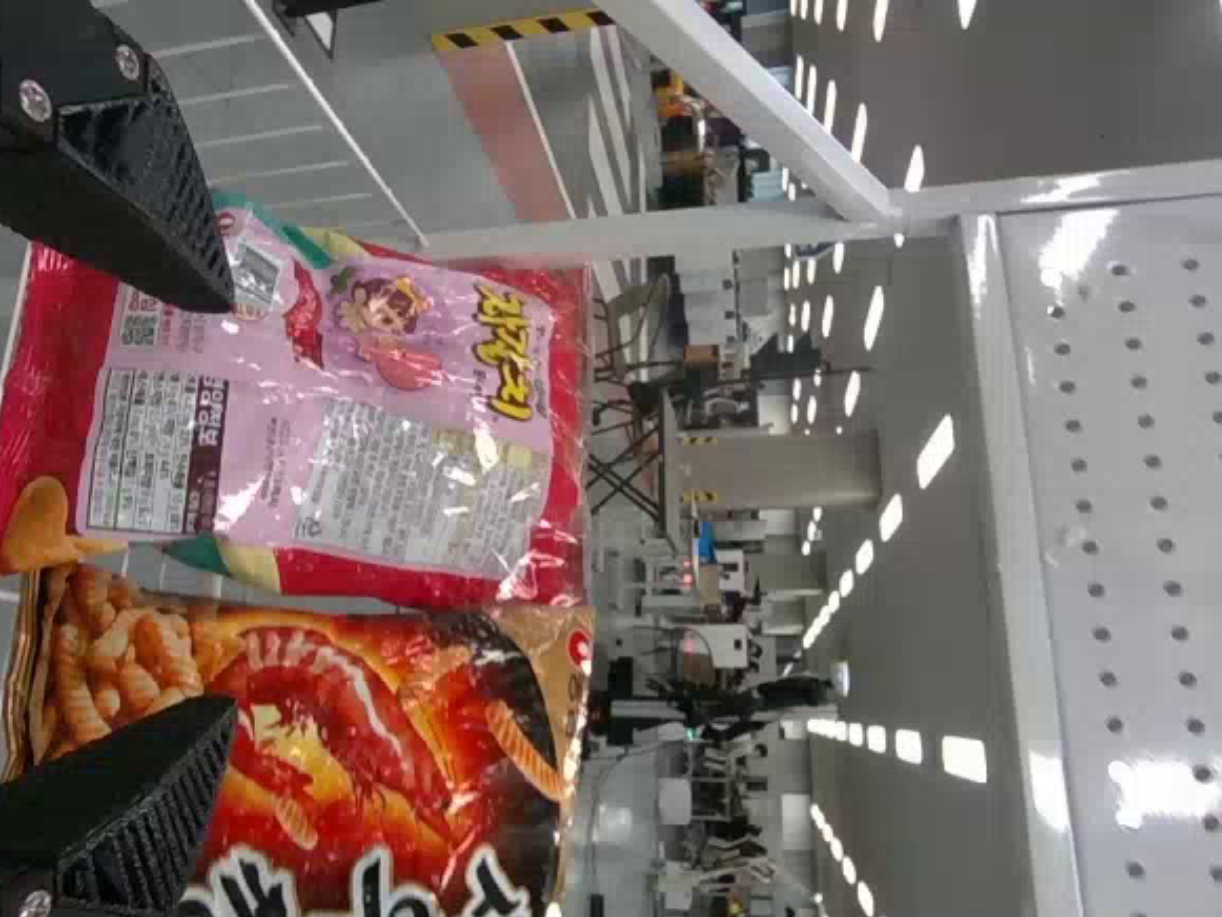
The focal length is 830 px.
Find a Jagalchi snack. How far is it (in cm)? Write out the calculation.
Location: (364, 432)
Edge pixels: (6, 379), (584, 418)
Size in the image = sqrt((584 - 6)**2 + (418 - 379)**2) = 579 px
Real size ~ 22.1 cm
Depth = focal length * real size / size in the image = 830 * 22.1 / 579 = 31.7 cm
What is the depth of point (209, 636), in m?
0.282
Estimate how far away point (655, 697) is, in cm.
424.1
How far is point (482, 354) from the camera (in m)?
0.344
